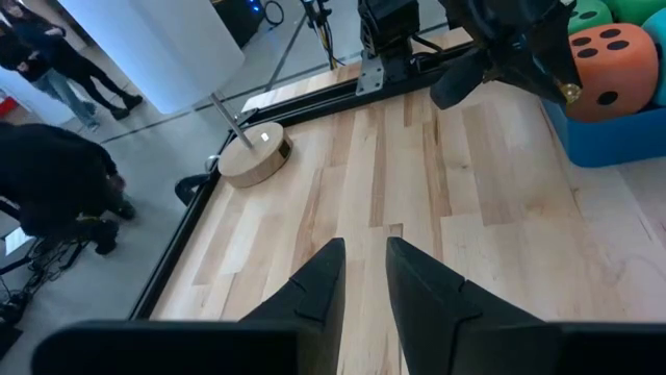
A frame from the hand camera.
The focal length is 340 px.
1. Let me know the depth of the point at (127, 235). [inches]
Roughly 99.1 in
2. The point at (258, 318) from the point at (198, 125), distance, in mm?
Roughly 3654 mm
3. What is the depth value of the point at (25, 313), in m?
Roughly 2.350 m
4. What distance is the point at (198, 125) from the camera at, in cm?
Roughly 337.8 cm
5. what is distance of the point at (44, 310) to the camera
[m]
Roughly 2.281 m
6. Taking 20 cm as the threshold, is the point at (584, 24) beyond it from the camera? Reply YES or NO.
YES
